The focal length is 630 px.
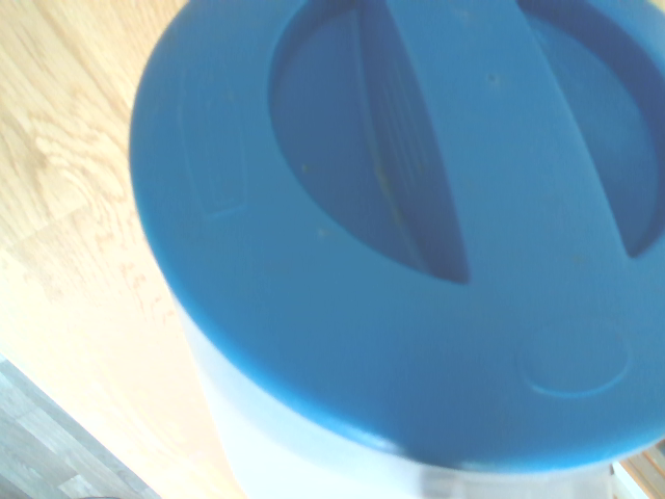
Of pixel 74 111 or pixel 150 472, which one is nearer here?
pixel 74 111

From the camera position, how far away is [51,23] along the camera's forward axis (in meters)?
0.280

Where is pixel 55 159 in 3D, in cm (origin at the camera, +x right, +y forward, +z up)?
(-13.4, 30.7, 4.1)

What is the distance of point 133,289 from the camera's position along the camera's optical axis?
0.352m

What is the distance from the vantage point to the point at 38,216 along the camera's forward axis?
31.9 cm

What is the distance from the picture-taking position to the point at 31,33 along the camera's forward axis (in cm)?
28.0

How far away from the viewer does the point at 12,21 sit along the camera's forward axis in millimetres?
277

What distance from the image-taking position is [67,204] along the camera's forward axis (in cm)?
31.8

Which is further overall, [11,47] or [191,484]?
[191,484]

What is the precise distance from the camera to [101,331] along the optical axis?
35.9 cm

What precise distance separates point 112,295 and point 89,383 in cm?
6.3

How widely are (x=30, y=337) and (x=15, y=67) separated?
5.85 inches

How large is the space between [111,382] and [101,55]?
7.57 inches

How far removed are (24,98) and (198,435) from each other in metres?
0.237

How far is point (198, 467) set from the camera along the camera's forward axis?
0.434m

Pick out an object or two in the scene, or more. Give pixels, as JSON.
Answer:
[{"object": "blue lid", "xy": [416, 208]}]

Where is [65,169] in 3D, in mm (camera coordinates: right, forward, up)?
(-131, 310, 36)
